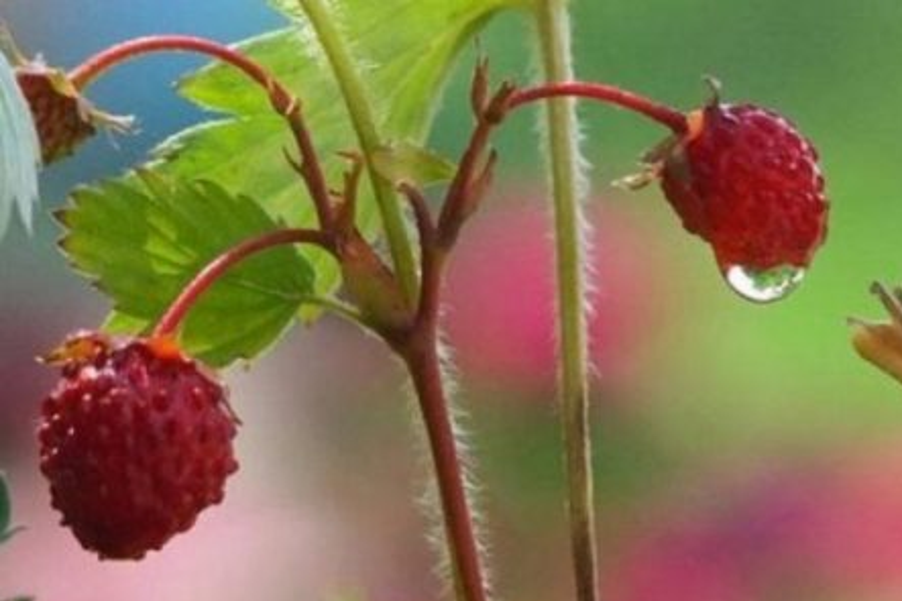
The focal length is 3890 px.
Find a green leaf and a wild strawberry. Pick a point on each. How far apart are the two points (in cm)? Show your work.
Green leaf: at (174, 249), depth ≈ 24.7 cm
Wild strawberry: at (133, 443), depth ≈ 22.1 cm
Difference in the image plane ≈ 1.2 cm
Depth difference = 24.7 − 22.1 = 2.6 cm
Total distance = √(difference in the image plane² + depth difference²) = √(1.2² + 2.6²) = 2.9 cm
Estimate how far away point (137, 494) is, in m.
0.221
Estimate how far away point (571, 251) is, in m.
0.261
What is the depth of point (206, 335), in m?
0.250
